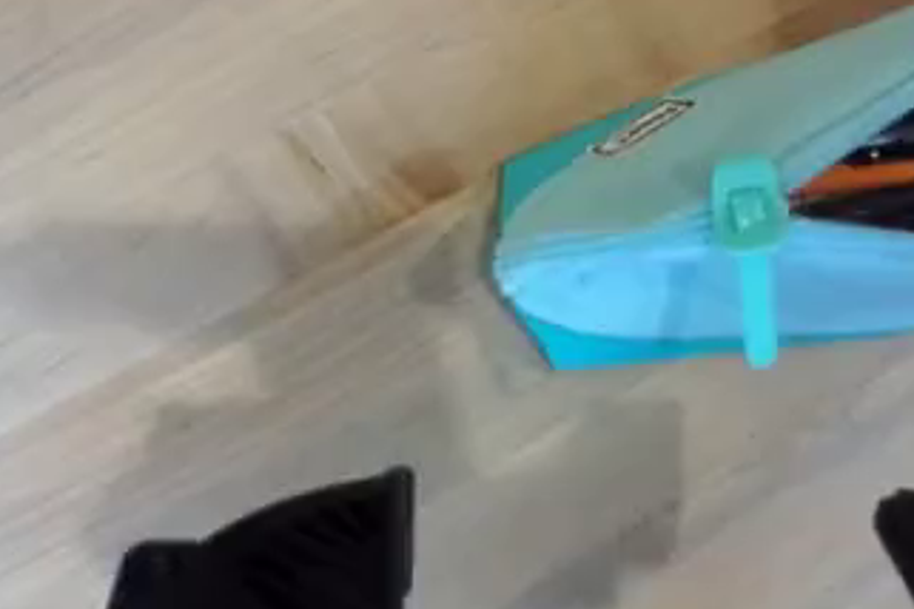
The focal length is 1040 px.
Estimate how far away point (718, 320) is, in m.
0.34
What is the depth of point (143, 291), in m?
0.34
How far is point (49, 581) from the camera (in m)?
0.35
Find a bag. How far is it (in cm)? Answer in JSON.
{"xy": [662, 260], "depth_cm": 30.1}
